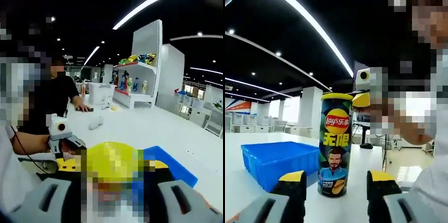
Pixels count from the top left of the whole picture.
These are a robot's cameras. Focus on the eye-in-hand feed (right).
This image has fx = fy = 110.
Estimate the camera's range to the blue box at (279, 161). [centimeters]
Close to 17.7 cm.
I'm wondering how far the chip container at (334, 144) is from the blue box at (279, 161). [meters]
0.118 m
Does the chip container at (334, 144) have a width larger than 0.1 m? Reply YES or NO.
NO
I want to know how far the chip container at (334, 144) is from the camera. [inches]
The depth is 7.1 in.
